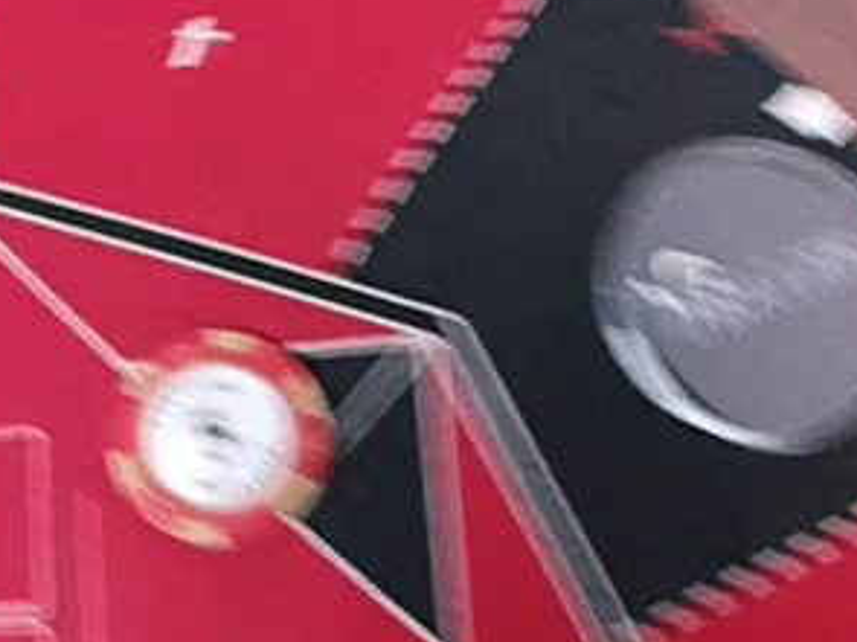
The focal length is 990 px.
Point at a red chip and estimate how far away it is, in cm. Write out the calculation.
Pixel: (219, 434)
Edges: (120, 488), (318, 390)
Size in pixels = √((318 − 120)² + (488 − 390)²) = 221 px
Actual size ≈ 4.2 cm
Distance = focal length × actual size / size in pixels = 990 × 4.2 / 221 = 18.8 cm
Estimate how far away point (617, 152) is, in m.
0.20
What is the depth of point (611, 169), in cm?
19.5
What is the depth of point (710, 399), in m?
0.18
